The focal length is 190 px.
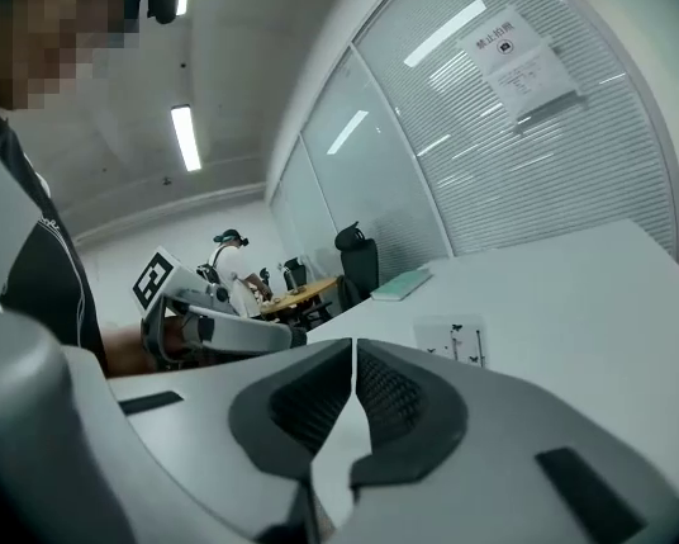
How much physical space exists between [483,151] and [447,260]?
0.57 metres

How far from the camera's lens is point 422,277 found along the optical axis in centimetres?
78.6

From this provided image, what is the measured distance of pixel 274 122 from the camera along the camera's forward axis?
2.22 meters

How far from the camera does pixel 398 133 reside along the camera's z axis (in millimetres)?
926

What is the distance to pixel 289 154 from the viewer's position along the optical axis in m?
2.18

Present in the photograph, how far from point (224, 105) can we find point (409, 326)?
11.418 ft

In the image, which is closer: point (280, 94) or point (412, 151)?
point (412, 151)

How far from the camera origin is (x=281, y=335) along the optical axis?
0.523ft

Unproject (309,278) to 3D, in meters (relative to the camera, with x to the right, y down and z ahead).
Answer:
(-0.494, 0.108, 3.175)

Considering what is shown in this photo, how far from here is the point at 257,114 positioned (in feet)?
7.79

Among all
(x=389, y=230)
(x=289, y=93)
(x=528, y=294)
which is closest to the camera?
(x=528, y=294)

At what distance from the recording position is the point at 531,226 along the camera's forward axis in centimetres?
55.8

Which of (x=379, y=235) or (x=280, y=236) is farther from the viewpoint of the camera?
(x=280, y=236)

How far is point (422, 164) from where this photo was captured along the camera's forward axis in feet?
2.93

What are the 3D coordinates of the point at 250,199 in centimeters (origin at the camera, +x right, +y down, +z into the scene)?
(-195.0, -150.5, 377.1)

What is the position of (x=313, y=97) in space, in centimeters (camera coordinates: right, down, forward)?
(-28.4, -159.8, 134.4)

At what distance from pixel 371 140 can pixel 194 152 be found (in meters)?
2.43

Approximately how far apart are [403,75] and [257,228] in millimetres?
3715

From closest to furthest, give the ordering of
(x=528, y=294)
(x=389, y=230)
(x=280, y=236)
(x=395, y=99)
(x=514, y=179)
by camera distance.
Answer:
(x=528, y=294) → (x=514, y=179) → (x=395, y=99) → (x=389, y=230) → (x=280, y=236)

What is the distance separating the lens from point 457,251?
0.92 metres

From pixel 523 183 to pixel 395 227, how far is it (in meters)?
0.82

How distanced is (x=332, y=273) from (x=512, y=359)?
2.20 metres

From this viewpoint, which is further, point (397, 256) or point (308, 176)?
point (308, 176)
